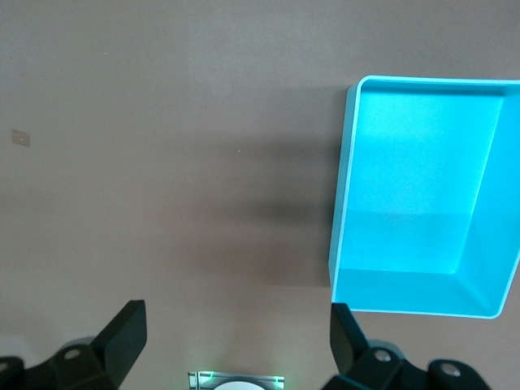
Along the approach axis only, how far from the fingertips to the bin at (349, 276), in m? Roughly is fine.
0.34 meters

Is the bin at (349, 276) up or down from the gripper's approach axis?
down

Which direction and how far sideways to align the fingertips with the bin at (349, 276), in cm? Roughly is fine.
right by 16 centimeters

